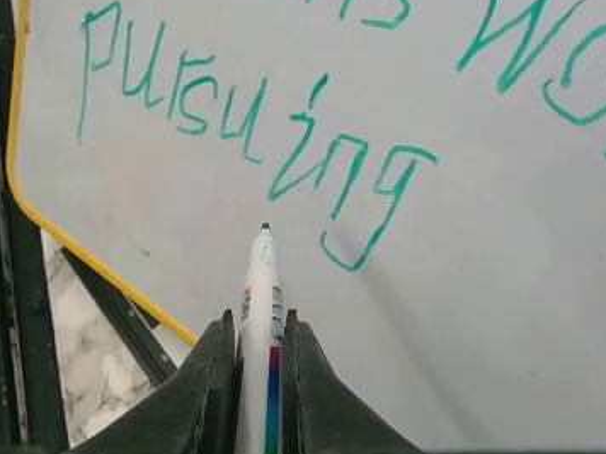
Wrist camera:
Operator: Which would the camera see as farther away: the spot at 564,198 or the spot at 429,315?
Robot: the spot at 429,315
Operator: Which would the camera see as farther away: the spot at 38,92 or the spot at 411,9?
Robot: the spot at 38,92
Operator: Which would the camera see as farther away: the spot at 53,67 or the spot at 2,181?
Robot: the spot at 2,181
Operator: Depth of the spot at 48,284 from the viewer?
Robot: roughly 41.4 centimetres
Operator: I want to know how far the spot at 48,284 is from the spot at 564,198.
Robot: roughly 32.0 centimetres
